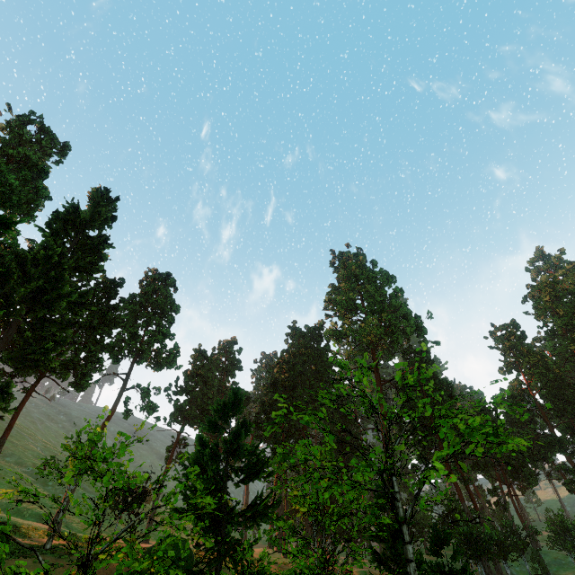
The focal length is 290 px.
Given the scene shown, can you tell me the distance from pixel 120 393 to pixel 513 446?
3730 centimetres

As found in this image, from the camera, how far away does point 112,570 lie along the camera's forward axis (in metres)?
18.2

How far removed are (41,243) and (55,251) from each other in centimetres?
168

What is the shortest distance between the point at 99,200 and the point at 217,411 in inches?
1124

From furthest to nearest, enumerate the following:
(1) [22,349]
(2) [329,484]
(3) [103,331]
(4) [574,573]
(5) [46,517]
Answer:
(4) [574,573], (3) [103,331], (1) [22,349], (2) [329,484], (5) [46,517]

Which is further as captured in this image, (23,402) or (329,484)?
(23,402)

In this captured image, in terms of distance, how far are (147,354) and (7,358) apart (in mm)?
12174

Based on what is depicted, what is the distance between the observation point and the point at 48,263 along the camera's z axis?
86.1ft

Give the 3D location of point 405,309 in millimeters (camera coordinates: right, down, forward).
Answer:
(20611, 3840, 50156)

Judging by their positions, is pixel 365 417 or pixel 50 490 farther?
pixel 365 417

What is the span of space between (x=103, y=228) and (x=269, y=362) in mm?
47541

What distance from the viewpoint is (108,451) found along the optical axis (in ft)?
27.1

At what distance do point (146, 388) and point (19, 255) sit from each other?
19.1 m

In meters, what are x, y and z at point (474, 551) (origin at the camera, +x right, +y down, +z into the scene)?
(18.91, 26.61, 29.02)

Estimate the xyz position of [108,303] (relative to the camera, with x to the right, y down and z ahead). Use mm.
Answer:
(-21236, 1863, 34062)

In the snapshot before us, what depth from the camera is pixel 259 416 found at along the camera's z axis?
3988 centimetres

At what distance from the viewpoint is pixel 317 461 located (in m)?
14.7

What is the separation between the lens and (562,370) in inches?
1983

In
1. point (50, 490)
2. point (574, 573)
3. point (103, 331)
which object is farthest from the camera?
point (574, 573)

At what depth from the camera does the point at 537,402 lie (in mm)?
49844

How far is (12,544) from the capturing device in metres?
19.0

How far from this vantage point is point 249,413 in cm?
6306
